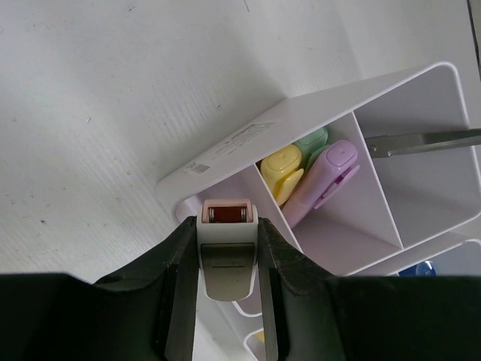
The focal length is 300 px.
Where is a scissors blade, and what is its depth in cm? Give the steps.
Pixel: (385, 146)
Opposite edges: (423, 133), (424, 152)
Span in pixels = sqrt((424 - 423)^2 + (152 - 133)^2) = 19 px
True span: about 1.1 cm
Distance from the camera = focal length * true span / span in pixels = 300 * 1.1 / 19 = 17.4 cm
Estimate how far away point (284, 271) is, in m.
0.074
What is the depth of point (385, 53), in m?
0.294
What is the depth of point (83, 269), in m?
0.207
